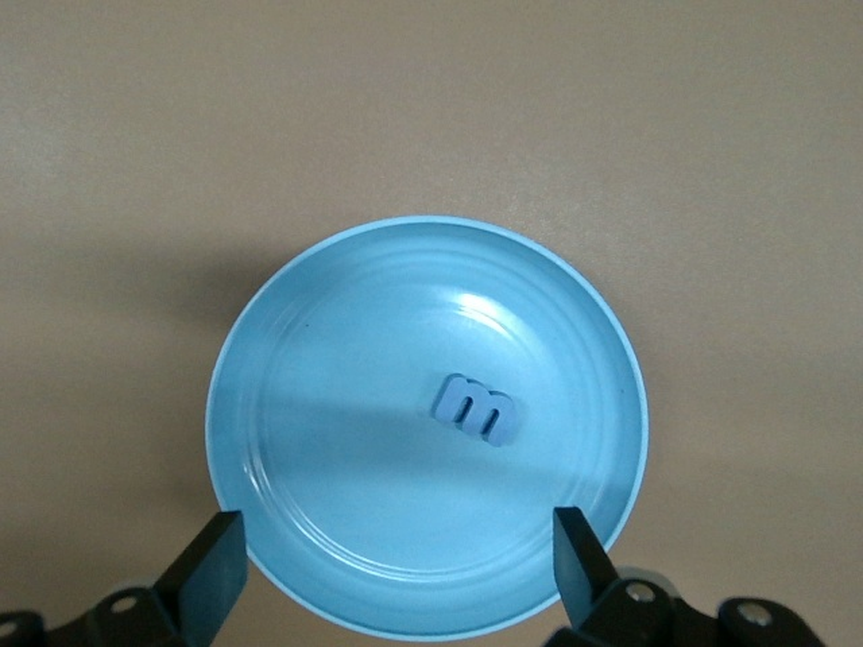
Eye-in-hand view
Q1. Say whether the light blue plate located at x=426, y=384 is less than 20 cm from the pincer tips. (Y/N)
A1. Y.

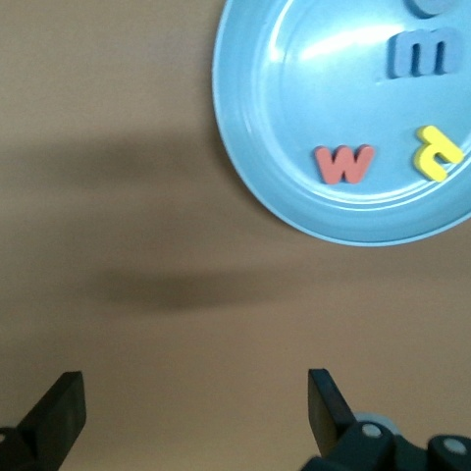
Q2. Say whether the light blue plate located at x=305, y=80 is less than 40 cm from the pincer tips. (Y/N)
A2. Y.

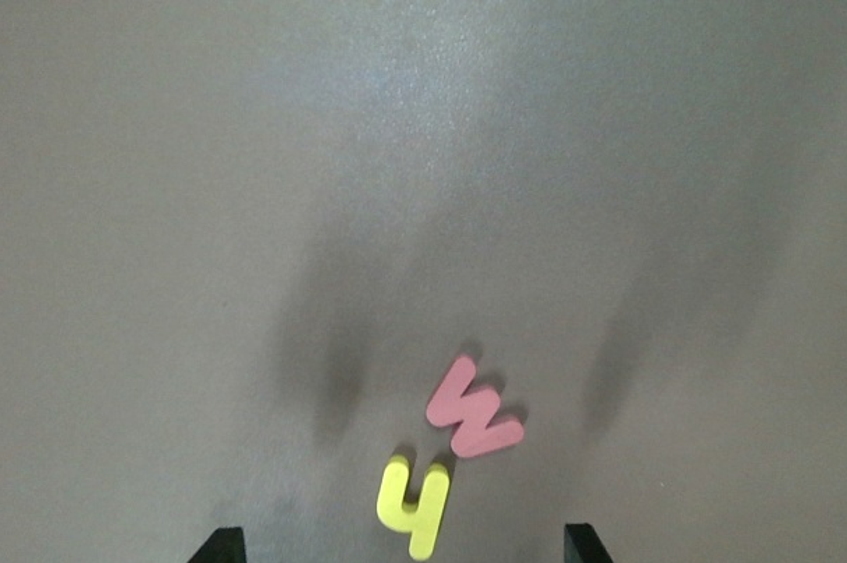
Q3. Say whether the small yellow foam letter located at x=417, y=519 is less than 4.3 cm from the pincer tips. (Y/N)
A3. Y.

